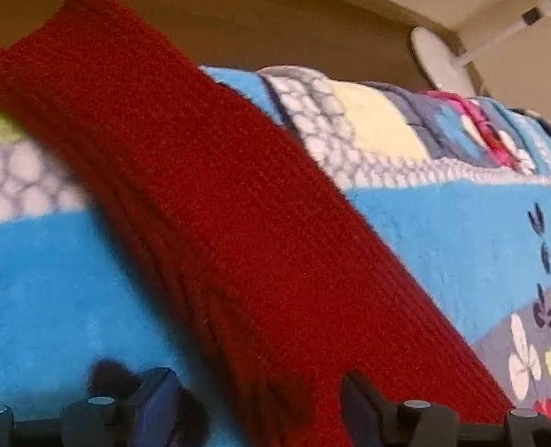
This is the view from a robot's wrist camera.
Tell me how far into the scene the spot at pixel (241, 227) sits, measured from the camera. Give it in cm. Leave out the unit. 17.6
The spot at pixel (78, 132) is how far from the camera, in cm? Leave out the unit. 15.5
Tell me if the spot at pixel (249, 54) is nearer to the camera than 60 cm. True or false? false
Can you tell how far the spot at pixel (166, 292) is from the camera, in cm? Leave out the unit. 15.9
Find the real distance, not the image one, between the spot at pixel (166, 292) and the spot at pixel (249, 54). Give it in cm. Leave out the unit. 102.4
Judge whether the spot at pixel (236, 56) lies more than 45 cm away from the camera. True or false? true
